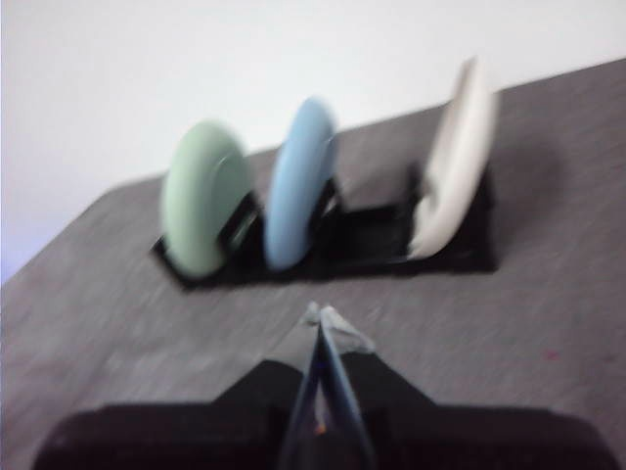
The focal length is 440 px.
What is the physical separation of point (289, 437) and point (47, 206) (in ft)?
4.318

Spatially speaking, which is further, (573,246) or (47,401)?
(47,401)

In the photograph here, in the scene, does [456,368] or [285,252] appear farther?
[285,252]

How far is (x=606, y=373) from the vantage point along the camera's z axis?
314 millimetres

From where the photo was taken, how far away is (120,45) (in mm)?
846

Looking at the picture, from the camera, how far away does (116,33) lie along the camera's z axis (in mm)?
831

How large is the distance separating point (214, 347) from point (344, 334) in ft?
1.337

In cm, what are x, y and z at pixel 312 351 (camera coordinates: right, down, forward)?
(-0.2, 2.8, 10.5)

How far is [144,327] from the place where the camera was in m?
0.567

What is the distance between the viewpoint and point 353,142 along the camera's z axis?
77.1 cm

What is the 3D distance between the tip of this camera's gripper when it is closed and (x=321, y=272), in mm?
365

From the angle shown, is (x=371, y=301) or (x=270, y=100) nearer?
(x=371, y=301)

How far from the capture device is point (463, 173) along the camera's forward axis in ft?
1.114

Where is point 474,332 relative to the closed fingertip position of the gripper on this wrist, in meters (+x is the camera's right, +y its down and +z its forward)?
(0.133, 0.059, 0.247)

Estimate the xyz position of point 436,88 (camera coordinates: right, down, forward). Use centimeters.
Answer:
(19.8, -24.8, 75.7)

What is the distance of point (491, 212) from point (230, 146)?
0.304 meters

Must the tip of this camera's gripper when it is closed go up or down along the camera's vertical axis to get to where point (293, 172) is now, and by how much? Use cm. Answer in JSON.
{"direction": "up", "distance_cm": 8.1}

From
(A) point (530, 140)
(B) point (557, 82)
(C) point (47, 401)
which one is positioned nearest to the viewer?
(C) point (47, 401)

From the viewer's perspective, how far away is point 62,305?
69.8cm

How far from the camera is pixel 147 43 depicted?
32.70 inches

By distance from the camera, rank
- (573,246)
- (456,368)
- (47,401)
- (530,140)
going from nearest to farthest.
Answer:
(456,368) → (573,246) → (47,401) → (530,140)

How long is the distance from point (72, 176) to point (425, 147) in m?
0.884

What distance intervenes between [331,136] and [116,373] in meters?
0.366

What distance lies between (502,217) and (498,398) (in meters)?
0.215

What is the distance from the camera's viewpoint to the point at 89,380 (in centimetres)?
52.3

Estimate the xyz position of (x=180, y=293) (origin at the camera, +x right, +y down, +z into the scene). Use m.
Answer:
(-0.190, 0.081, 0.599)

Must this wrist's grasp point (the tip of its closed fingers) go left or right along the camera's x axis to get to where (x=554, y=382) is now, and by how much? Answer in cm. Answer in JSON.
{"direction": "right", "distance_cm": 17.0}
